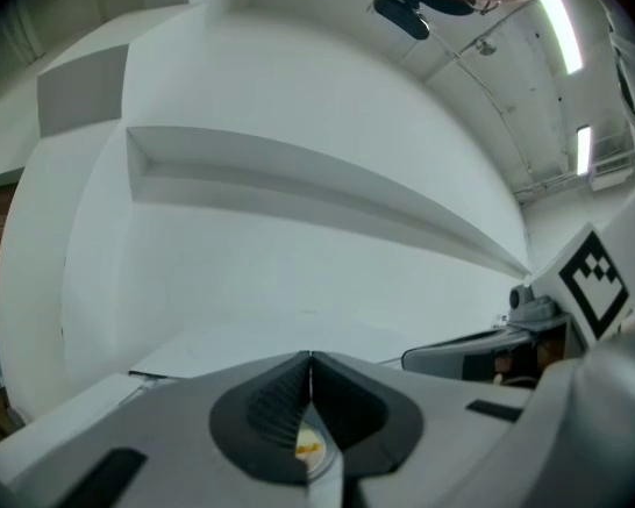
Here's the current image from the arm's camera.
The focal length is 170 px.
Operator: Do you think the spot at pixel (x=462, y=161) or the spot at pixel (x=366, y=183) is closer to the camera?
Robot: the spot at pixel (x=366, y=183)
Operator: The spot at pixel (x=262, y=172) vs the spot at pixel (x=426, y=357): is the first one farther from the camera?
Robot: yes
Operator: Along the optical axis, what's the offset from the spot at pixel (x=223, y=327) to the spot at pixel (x=242, y=179)?
Robot: 0.11 meters
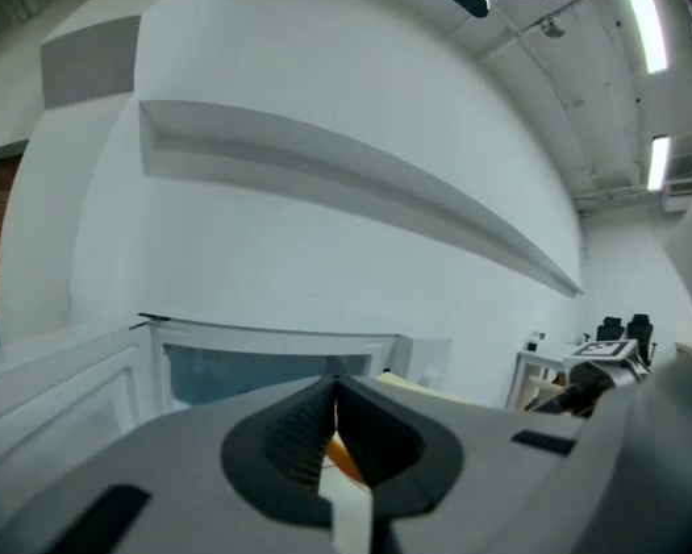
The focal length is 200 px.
Operator: Do you think the spot at pixel (x=387, y=246) or the spot at pixel (x=271, y=141) is closer to the camera?
Robot: the spot at pixel (x=271, y=141)
Operator: The spot at pixel (x=428, y=269) vs the spot at pixel (x=469, y=228): is the first one farther from the camera?
Robot: no
Operator: Along the optical axis, what's the offset from the spot at pixel (x=329, y=346) to the spot at pixel (x=246, y=365)?
Robot: 0.17 meters
